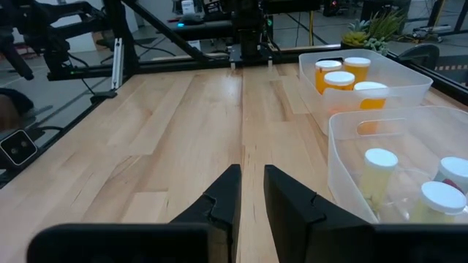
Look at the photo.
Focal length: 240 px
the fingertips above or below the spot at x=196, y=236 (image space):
above
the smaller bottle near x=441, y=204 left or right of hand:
right
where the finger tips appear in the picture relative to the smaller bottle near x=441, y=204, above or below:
above
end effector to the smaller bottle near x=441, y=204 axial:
1.7 in
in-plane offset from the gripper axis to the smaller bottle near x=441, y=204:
5.4 in right, then 2.0 in down
